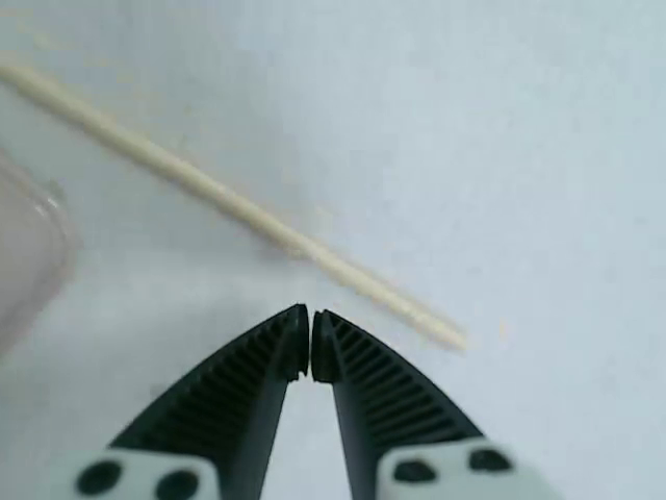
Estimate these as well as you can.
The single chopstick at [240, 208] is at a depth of 0.157 meters.
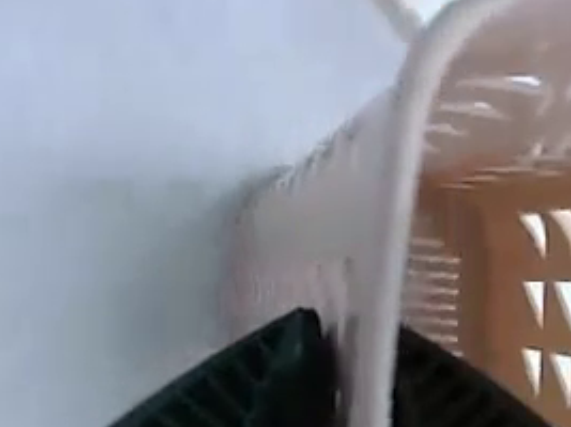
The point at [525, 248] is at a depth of 0.242 meters.
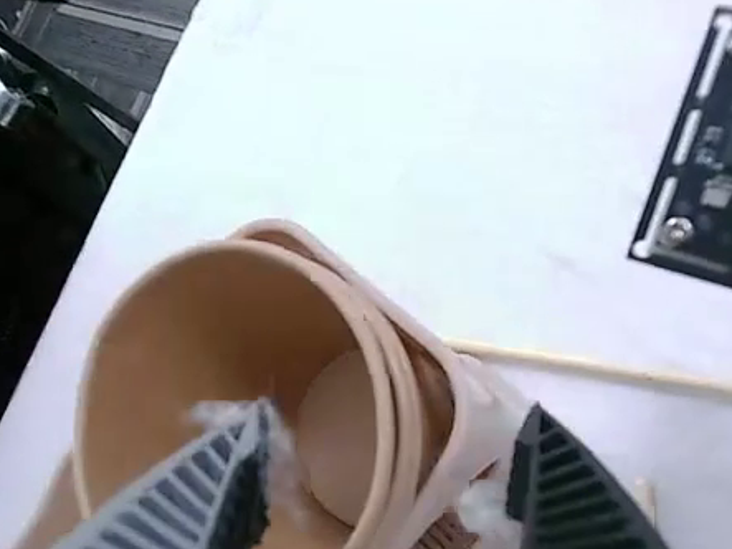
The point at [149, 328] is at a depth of 0.171 meters.
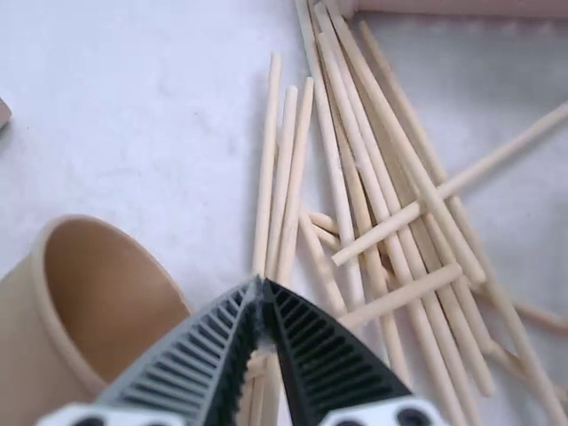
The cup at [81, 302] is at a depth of 0.150 meters.
